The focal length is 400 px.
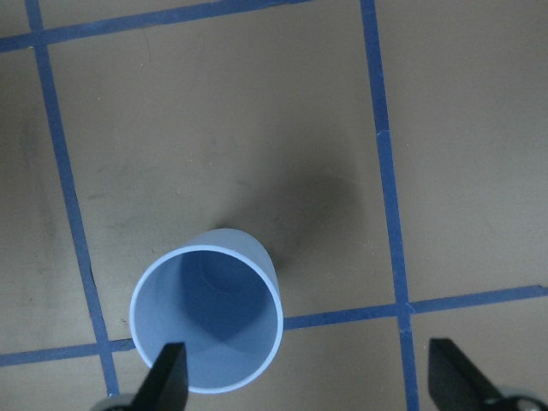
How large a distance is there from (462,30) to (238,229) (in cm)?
21.5

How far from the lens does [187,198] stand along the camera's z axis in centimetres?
30.0

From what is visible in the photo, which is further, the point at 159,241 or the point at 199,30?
the point at 159,241

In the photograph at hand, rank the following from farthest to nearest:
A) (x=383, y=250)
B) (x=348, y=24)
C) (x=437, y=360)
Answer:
(x=383, y=250)
(x=348, y=24)
(x=437, y=360)

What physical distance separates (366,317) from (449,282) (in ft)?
0.225

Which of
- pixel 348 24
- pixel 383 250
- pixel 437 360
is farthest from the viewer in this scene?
pixel 383 250

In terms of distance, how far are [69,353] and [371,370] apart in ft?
0.793

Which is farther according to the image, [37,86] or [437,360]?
[37,86]

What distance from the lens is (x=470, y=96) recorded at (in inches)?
11.26

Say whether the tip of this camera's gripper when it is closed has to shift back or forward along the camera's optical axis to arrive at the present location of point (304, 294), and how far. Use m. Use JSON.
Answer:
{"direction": "forward", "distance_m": 0.149}

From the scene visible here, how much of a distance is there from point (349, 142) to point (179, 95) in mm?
129

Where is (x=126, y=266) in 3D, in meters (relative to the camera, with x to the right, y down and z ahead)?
(-0.116, 0.047, 0.309)

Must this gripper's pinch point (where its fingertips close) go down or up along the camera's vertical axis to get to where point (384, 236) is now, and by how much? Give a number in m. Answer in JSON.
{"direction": "up", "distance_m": 0.034}

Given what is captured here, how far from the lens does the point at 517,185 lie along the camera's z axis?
294 millimetres

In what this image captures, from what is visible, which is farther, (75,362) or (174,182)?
(75,362)

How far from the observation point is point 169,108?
0.955 ft

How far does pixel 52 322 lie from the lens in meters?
0.316

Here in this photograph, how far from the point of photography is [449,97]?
0.939ft

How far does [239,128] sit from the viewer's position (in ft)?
0.959

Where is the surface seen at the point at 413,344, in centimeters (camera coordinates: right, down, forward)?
(10.8, 10.9, 31.3)

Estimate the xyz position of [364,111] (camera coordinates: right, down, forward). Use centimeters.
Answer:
(6.4, -6.8, 28.9)

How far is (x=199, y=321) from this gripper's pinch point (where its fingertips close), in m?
0.126

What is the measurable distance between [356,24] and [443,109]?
8.7cm

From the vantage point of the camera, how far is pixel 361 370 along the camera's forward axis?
1.038 feet

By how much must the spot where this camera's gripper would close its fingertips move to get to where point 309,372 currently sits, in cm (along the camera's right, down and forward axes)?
(1.5, 7.6, 15.7)

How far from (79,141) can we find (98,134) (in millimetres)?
16

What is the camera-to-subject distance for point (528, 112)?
287 mm
